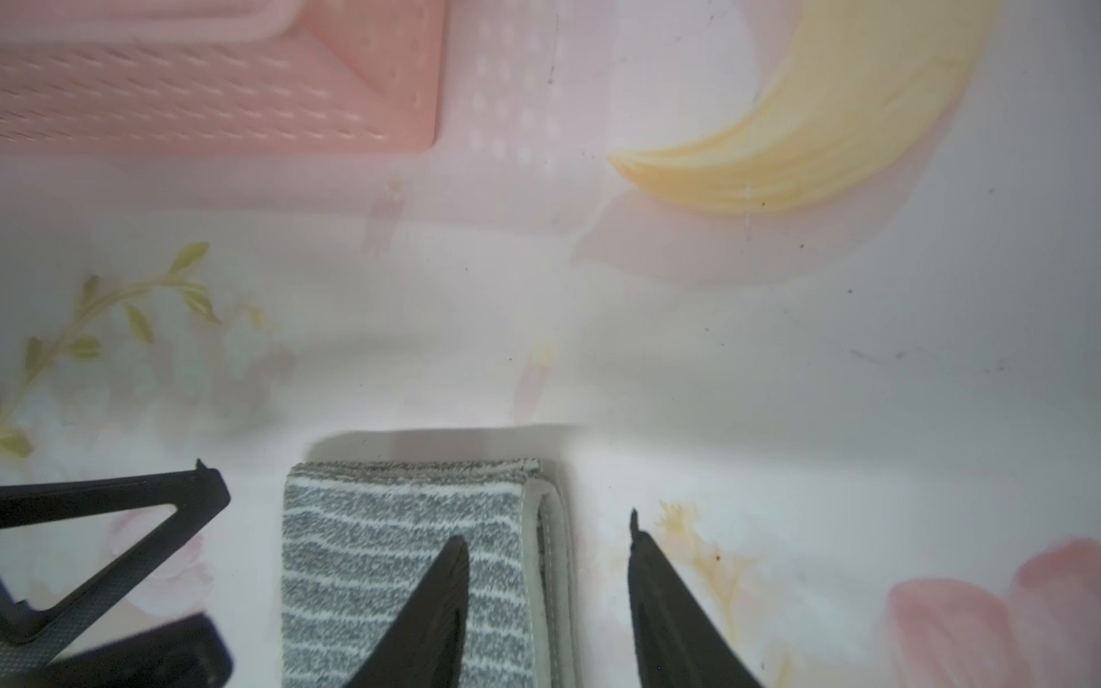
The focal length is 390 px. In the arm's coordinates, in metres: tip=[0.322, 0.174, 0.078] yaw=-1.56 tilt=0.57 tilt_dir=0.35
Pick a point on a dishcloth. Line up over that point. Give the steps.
Dishcloth: pixel (373, 519)
Spot straight below the gripper: (581, 479)
Gap right in the picture ~ -0.088 m
Gap up in the picture ~ -0.018 m
Picture right, in the arm's axes = (cos(yaw), sin(yaw)) = (cos(-1.56), sin(-1.56)) = (0.011, -1.000)
Picture up, in the arm's axes = (-sin(yaw), cos(yaw)) = (1.000, 0.011)
Move = gap right * picture right + gap up * picture up = -0.088 * (0.011, -1.000) + (-0.018) * (1.000, 0.011) = (-0.019, 0.088) m
New position = tip + move = (0.322, 0.174) + (-0.019, 0.088) = (0.303, 0.262) m
Length of the move = sqrt((-0.019)**2 + 0.088**2) = 0.090 m
Lined up before moving (within 0.02 m)? 0.090 >= 0.02, so no
